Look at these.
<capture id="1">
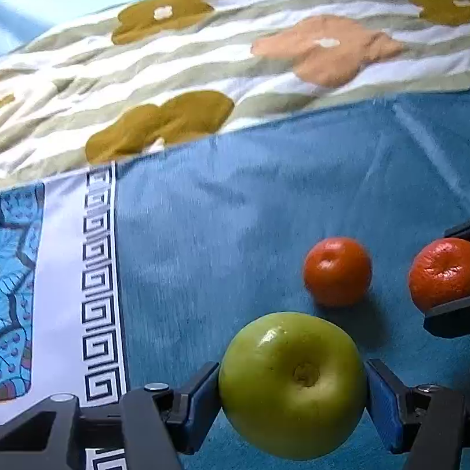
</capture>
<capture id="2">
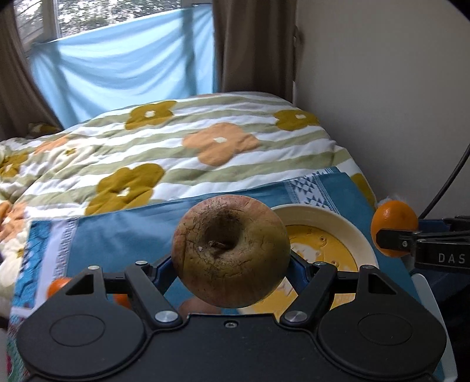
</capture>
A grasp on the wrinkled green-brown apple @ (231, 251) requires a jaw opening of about 2.5 inches.
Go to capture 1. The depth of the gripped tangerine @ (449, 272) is 7.1 inches.
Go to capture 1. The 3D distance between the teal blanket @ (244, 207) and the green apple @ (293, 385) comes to 7.0 inches.
